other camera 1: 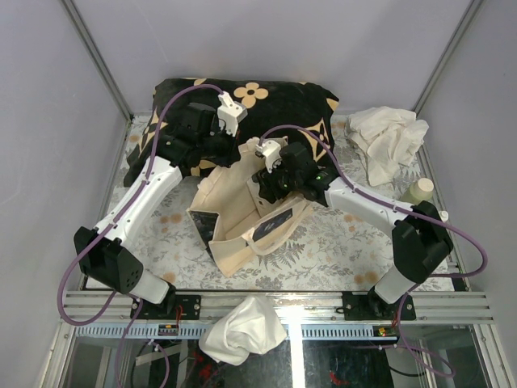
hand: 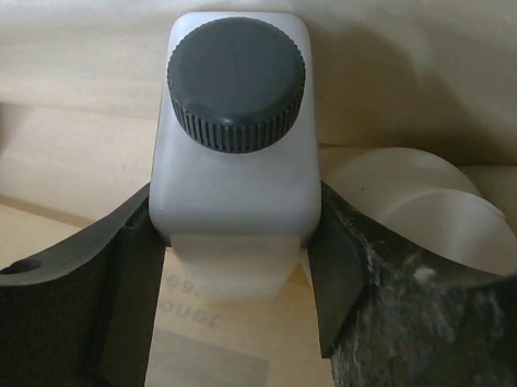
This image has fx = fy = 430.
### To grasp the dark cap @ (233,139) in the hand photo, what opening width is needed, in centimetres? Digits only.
3.0

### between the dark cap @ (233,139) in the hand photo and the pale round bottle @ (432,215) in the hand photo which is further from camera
pale round bottle

